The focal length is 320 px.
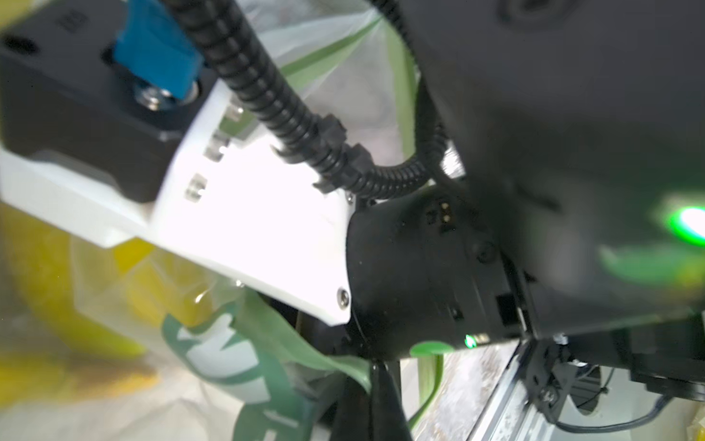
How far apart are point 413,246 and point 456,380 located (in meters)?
0.228

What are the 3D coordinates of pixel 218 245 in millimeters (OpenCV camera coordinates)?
(-31, 5, 77)

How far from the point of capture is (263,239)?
8.4cm

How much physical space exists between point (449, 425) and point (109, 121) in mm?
310

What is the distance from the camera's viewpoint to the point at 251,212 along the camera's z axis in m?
0.081

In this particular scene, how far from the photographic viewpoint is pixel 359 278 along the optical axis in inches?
4.94

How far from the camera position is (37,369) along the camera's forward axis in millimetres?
166

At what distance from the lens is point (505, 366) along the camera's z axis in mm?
323

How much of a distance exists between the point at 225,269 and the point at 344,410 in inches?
1.68

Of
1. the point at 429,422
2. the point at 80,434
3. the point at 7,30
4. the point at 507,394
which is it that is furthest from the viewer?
the point at 507,394

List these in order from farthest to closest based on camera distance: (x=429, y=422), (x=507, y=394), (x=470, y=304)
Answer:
(x=507, y=394)
(x=429, y=422)
(x=470, y=304)

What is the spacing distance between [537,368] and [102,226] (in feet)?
1.270

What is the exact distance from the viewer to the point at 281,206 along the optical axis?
0.293ft

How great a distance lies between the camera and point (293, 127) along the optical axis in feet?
0.230

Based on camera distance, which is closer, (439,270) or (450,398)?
(439,270)

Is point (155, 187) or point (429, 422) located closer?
point (155, 187)

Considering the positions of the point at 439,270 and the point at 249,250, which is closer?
the point at 249,250

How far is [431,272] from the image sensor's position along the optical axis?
111 mm

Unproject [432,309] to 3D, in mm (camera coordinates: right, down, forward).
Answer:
(29, 29, 114)

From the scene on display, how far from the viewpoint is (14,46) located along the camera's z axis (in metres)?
0.062

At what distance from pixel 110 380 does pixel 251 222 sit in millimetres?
159

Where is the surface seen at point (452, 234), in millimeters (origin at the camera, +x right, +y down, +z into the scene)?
(35, 4, 109)

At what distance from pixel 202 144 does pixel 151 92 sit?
0.012m
